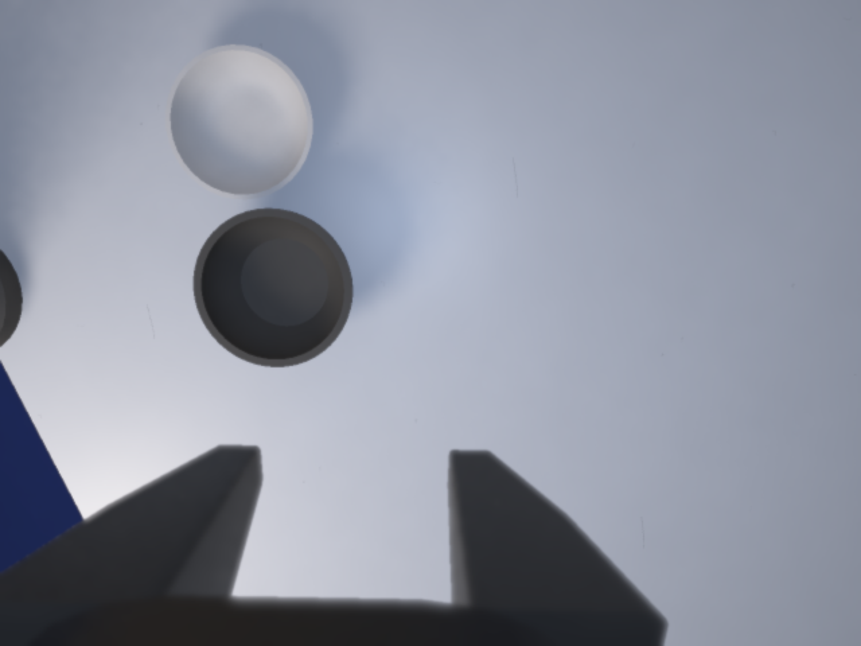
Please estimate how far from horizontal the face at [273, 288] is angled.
0 degrees
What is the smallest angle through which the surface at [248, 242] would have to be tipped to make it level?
48 degrees
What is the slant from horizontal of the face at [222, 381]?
0 degrees
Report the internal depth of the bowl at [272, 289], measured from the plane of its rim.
2.9 cm
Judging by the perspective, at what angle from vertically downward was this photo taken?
12 degrees
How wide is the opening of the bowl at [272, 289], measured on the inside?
8.7 cm
